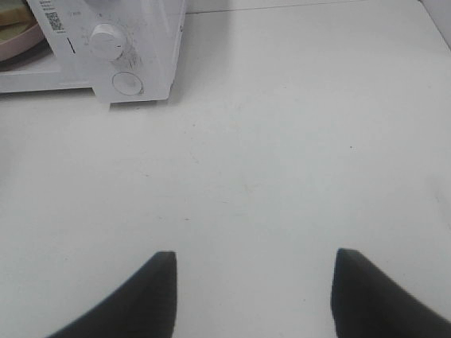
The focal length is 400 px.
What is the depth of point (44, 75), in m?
0.508
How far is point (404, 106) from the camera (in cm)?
51.6
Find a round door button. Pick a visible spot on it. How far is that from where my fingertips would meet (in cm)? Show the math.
Where the fingertips would meet: pixel (255, 279), depth ≈ 12.0 cm
Round door button: pixel (108, 40), depth ≈ 43.4 cm
Forward = object depth - fingertip depth = 43.4 - 12.0 = 31.4 cm
Right of the fingertips ≈ -15.8 cm
Down from the fingertips ≈ -17.8 cm
Straight-line distance = √(forward² + right² + down²) = √(31.4² + (-15.8)² + (-17.8)²) = 39.4 cm
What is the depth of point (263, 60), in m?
0.597
